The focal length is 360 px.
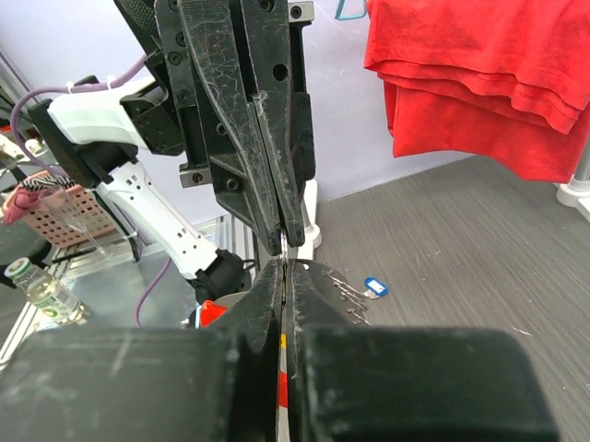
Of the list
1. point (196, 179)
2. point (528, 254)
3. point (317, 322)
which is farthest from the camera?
point (528, 254)

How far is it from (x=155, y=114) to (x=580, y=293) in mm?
617

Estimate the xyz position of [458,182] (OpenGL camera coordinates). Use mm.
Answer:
(363, 91, -776)

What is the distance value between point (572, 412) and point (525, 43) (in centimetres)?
44.5

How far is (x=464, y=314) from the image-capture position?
55.4 cm

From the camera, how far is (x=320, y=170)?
0.877 m

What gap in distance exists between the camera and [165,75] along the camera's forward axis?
10.77 inches

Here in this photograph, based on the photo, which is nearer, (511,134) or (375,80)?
(511,134)

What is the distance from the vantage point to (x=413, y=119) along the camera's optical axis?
613 mm

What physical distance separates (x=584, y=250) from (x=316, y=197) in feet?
1.656

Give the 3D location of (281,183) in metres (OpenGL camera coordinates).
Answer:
(-0.003, 0.017, -0.146)

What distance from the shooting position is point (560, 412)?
43.1 cm

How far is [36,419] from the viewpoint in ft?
0.098

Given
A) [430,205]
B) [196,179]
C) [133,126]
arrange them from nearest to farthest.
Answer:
[196,179], [133,126], [430,205]

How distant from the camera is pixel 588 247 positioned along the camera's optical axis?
0.579 m

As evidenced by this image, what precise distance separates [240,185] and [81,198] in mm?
846

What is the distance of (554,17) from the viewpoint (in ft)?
1.323

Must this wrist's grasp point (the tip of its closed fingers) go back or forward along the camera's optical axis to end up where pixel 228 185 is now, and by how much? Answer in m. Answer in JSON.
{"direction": "forward", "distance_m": 0.047}

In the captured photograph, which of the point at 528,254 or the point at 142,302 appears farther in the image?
the point at 142,302

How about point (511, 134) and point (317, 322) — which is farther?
point (511, 134)

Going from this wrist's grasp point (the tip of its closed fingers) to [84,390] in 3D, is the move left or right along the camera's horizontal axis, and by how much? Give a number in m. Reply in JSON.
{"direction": "left", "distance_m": 0.016}

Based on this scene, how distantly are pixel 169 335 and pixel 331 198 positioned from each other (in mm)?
905

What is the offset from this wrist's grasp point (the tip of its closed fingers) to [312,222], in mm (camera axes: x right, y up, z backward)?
(49, 24, -629)

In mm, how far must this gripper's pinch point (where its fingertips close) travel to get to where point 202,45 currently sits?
102

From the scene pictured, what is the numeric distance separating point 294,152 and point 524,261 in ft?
1.851

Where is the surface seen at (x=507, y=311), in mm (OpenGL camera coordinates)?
(327, -130, -539)

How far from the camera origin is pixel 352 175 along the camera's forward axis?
0.894 meters
